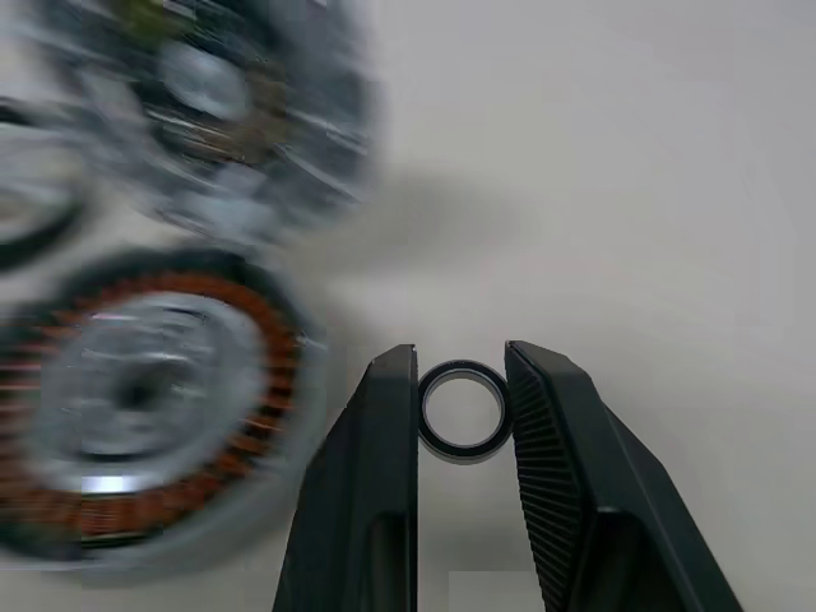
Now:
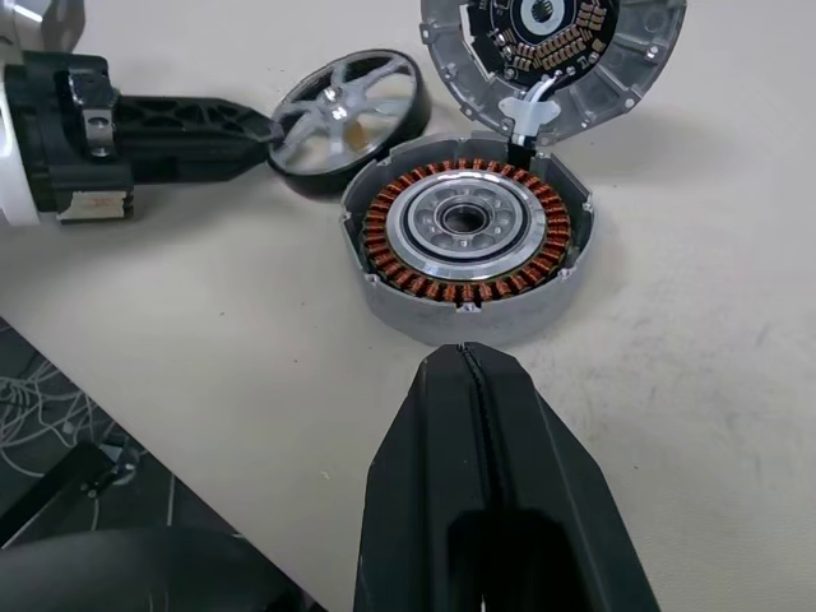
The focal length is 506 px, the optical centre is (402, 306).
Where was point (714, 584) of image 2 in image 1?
out of view
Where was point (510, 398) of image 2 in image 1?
on the gripper
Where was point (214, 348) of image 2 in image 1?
out of view
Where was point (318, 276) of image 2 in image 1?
out of view
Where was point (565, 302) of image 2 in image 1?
hidden
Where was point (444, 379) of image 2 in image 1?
on the gripper
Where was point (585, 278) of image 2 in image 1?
hidden
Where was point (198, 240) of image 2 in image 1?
out of view
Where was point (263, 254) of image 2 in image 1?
out of view
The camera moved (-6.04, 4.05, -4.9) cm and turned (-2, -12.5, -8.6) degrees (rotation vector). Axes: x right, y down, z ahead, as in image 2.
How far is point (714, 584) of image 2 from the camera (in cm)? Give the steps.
In image 1: out of view, so can't triangulate
Estimated depth ≈ 13.4 cm
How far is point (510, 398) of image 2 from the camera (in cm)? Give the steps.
In image 1: it moves with the camera, so can't triangulate
Estimated depth ≈ 7.3 cm
